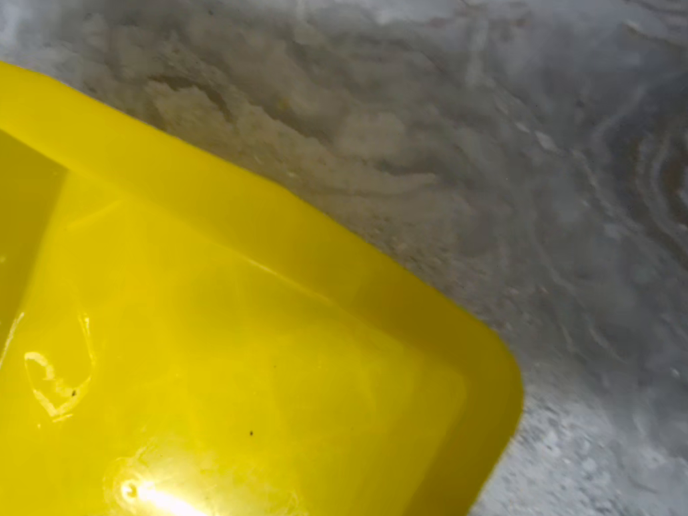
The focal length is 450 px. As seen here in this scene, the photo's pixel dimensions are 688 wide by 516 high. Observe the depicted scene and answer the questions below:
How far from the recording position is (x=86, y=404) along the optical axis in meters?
0.17

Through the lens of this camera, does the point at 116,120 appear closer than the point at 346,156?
Yes

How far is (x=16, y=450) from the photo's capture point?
174 millimetres

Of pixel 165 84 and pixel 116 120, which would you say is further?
pixel 165 84

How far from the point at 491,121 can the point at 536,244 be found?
0.134ft

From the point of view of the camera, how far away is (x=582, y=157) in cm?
15.7

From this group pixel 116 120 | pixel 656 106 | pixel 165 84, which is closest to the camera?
pixel 116 120

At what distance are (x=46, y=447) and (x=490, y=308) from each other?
0.19m

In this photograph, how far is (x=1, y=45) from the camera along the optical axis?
188 millimetres

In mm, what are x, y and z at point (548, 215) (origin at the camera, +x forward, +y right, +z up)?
(157, 64, 12)

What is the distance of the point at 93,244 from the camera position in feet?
0.57

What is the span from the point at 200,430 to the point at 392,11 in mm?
160

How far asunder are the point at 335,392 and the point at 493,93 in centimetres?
10.9

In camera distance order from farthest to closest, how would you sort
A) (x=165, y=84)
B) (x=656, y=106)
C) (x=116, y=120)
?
(x=165, y=84), (x=656, y=106), (x=116, y=120)

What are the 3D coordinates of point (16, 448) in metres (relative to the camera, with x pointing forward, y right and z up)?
(0.174, -0.146, -0.079)

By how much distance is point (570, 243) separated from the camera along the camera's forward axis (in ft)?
0.51

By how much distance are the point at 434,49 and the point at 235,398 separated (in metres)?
0.14

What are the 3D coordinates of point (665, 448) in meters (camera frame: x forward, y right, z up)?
(0.149, 0.097, -0.055)

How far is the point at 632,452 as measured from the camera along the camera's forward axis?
0.492ft

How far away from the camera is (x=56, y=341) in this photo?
17.4cm

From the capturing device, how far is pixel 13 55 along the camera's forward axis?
0.19 meters

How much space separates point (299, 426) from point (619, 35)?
15.8 centimetres
